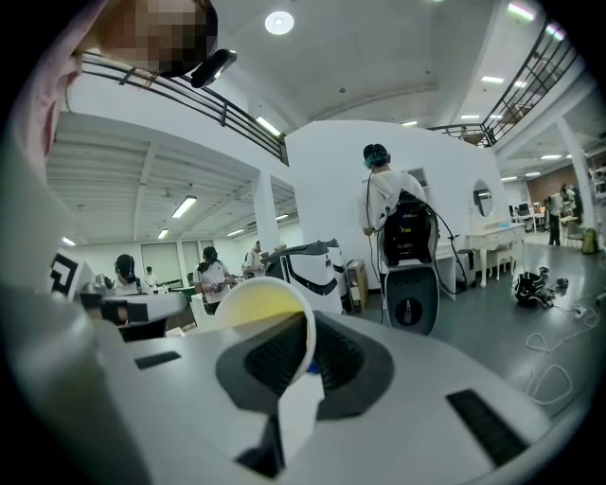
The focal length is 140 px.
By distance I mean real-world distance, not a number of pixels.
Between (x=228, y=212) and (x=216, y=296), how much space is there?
3.060 metres

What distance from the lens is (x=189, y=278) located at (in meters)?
4.586

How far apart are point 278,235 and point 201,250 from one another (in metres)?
4.829

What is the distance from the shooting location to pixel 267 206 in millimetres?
1997

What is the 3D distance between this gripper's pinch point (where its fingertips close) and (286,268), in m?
1.239

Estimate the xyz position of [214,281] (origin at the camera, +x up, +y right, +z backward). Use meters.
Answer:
(-0.544, -1.262, -1.662)

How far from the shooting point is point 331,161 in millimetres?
2421

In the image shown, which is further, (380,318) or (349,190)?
(349,190)

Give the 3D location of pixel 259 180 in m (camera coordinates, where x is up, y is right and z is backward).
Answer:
(0.922, -0.749, -2.010)

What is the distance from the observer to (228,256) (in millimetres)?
5178

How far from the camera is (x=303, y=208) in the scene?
2736 millimetres

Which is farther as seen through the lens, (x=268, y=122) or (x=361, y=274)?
(x=268, y=122)

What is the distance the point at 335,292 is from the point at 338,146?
2489 mm

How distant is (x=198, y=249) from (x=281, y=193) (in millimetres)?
4195

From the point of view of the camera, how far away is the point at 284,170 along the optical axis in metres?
2.658

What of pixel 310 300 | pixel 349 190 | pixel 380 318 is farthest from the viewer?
pixel 349 190

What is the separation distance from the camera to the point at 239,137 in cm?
171.4

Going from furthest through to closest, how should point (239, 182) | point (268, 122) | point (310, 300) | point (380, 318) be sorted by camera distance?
1. point (268, 122)
2. point (239, 182)
3. point (380, 318)
4. point (310, 300)

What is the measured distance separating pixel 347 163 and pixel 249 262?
250.2cm

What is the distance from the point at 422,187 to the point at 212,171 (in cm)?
337.5

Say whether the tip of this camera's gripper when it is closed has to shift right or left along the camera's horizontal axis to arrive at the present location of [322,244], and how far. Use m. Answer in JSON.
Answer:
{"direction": "right", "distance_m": 0.140}

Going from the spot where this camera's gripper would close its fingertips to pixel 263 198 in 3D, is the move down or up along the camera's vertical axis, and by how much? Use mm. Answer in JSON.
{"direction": "up", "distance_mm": 674}

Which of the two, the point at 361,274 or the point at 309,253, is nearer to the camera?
the point at 309,253

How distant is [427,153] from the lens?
1.676 meters

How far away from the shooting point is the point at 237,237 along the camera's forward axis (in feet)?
17.514

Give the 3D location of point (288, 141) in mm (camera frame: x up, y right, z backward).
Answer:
(2261, -475, -2845)

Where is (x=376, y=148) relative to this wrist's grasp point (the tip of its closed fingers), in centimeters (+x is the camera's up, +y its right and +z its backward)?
(70.6, 47.9, -74.0)
